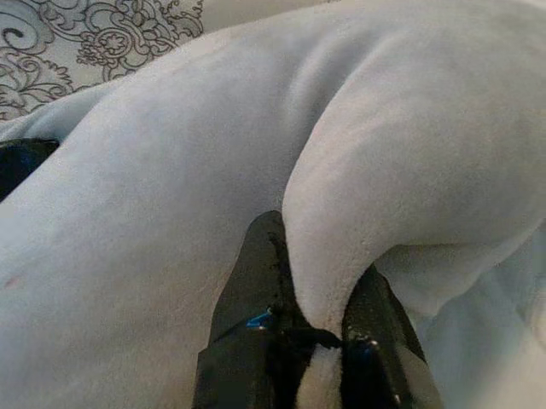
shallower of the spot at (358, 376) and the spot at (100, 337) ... spot at (358, 376)
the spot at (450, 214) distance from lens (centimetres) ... 7.6
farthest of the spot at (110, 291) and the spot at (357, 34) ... spot at (357, 34)
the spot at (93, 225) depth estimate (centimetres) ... 9.0
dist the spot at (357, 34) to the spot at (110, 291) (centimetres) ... 10.7
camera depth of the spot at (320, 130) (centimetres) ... 9.3
